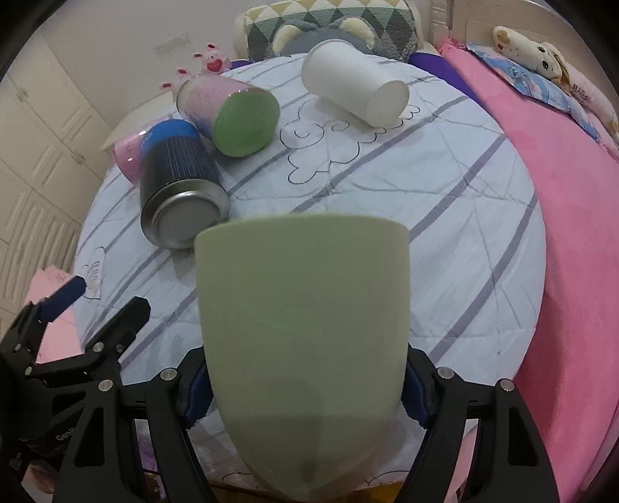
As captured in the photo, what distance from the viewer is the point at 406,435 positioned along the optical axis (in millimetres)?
95

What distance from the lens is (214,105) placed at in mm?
148

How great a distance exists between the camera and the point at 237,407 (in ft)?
0.223

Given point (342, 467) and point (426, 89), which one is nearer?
point (342, 467)

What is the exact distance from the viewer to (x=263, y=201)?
17.1cm

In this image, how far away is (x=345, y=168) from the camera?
0.167m

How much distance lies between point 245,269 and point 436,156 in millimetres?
176

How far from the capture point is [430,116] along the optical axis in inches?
6.97

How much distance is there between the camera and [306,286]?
0.062m

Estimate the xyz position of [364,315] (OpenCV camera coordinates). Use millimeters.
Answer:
(17, 14, 66)

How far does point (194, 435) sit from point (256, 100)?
0.814ft

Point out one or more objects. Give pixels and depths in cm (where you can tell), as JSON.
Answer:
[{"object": "pale green cup", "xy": [304, 341], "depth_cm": 6.3}, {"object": "pink bed", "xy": [573, 232]}, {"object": "round table", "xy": [445, 201], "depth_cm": 14.1}]

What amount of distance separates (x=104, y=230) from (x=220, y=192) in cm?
19.2

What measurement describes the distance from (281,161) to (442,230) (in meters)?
0.135

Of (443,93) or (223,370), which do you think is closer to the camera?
(223,370)

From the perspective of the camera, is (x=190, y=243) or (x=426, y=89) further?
(x=426, y=89)

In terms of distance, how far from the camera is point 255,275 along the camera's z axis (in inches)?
2.50

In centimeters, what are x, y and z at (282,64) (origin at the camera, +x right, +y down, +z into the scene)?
(-3.5, -31.8, 27.8)
